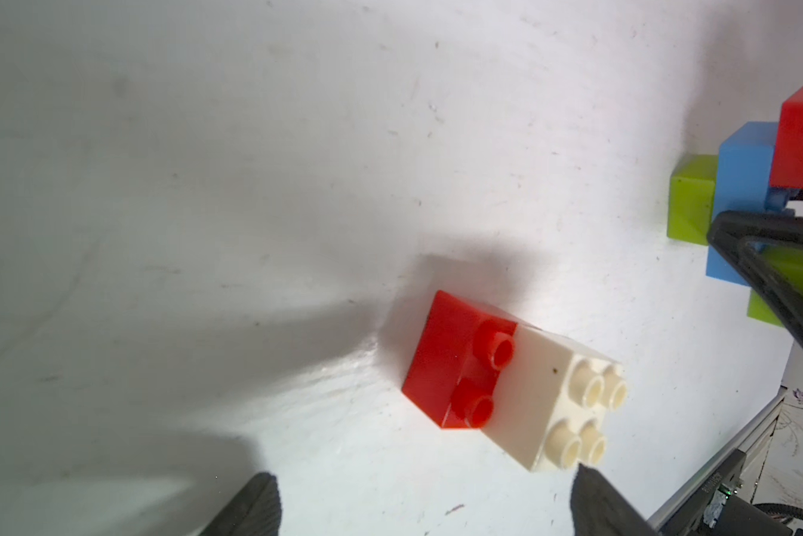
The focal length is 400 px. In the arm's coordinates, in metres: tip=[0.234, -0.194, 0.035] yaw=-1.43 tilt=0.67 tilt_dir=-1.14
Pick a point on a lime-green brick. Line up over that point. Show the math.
Lime-green brick: pixel (695, 177)
Where the gripper would land: (371, 425)
Gap right in the picture ≈ 0.166 m
Gap up in the picture ≈ 0.057 m
Picture right, in the arm's axes = (cos(yaw), sin(yaw)) = (cos(-1.43), sin(-1.43)) = (0.140, -0.990)
Picture up, in the arm's axes = (-sin(yaw), cos(yaw)) = (0.990, 0.140)
Move = gap right · picture right + gap up · picture up = 0.166 · (0.140, -0.990) + 0.057 · (0.990, 0.140) = (0.080, -0.156) m
Goal = tip + move = (0.234, -0.194) + (0.080, -0.156) = (0.314, -0.350) m
Distance to move = √(0.080² + (-0.156)²) = 0.175 m
Lined up to begin with (within 0.02 m)? 0.175 ≥ 0.02, so no
